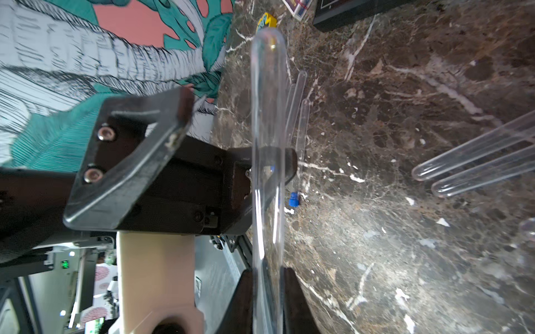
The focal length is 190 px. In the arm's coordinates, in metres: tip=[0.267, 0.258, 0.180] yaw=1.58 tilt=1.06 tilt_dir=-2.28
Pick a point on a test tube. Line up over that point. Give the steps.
Test tube: pixel (463, 151)
Where the gripper would land: (396, 240)
Error right in the image ≈ 0.059 m
Error up in the image ≈ 0.076 m
Image right, in the arm's axes = (cos(yaw), sin(yaw)) = (cos(1.58), sin(1.58)) = (-0.009, 1.000)
Image up, in the arm's axes = (-sin(yaw), cos(yaw)) = (-1.000, -0.009)
Move = error right × image right + error up × image up = 0.059 × (-0.009, 1.000) + 0.076 × (-1.000, -0.009) = (-0.077, 0.058) m
Target = tip + move = (0.267, 0.258) + (-0.077, 0.058) = (0.190, 0.316) m
Distance to move = √((-0.077)² + 0.058²) = 0.096 m
Lined up before the move (within 0.02 m)? 0.096 ≥ 0.02, so no
